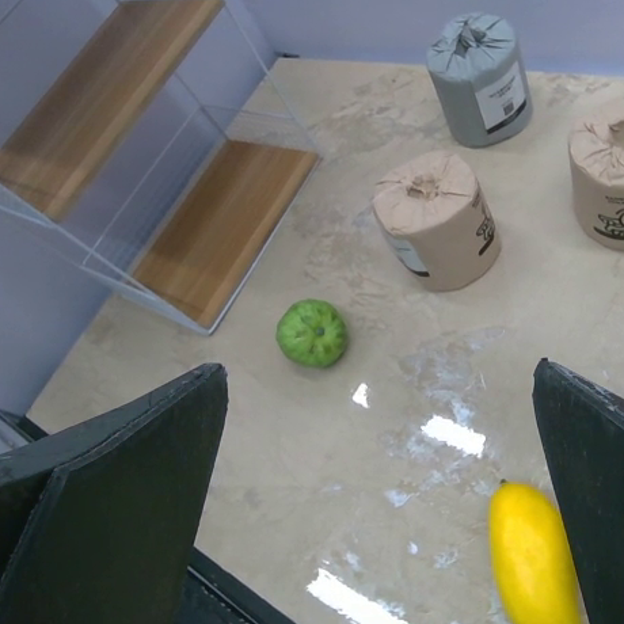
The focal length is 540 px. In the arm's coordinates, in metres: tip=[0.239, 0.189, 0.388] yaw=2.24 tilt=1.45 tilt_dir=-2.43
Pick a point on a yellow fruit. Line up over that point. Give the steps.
Yellow fruit: at (532, 564)
Going straight down, the gripper lands at: (528, 542)
Gap right in the picture ≈ 0.000 m
Gap up in the picture ≈ -0.016 m
Picture right, in the arm's axes = (cos(yaw), sin(yaw)) = (cos(2.24), sin(2.24)) = (-0.620, 0.784)
Picture up, in the arm's axes = (-sin(yaw), cos(yaw)) = (-0.784, -0.620)
Move = gap right × picture right + gap up × picture up = 0.000 × (-0.620, 0.784) + (-0.016) × (-0.784, -0.620) = (0.013, 0.010) m
New position = tip + move = (0.239, 0.189) + (0.013, 0.010) = (0.252, 0.199) m
Length of the move = √(0.013² + 0.010²) = 0.016 m
Lined up before moving (within 0.02 m)? 0.016 < 0.02, so yes
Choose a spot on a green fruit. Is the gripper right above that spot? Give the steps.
Green fruit: at (312, 333)
Going straight down, the gripper lands at: (528, 542)
Gap right in the picture ≈ -0.187 m
Gap up in the picture ≈ 0.209 m
Picture right, in the arm's axes = (cos(yaw), sin(yaw)) = (cos(2.24), sin(2.24)) = (-0.620, 0.784)
Picture up, in the arm's axes = (-sin(yaw), cos(yaw)) = (-0.784, -0.620)
Move = gap right × picture right + gap up × picture up = -0.187 × (-0.620, 0.784) + 0.209 × (-0.784, -0.620) = (-0.048, -0.276) m
New position = tip + move = (0.239, 0.189) + (-0.048, -0.276) = (0.191, -0.087) m
Length of the move = √((-0.048)² + (-0.276)²) = 0.280 m
Lined up (within 0.02 m)? 0.280 ≥ 0.02, so no
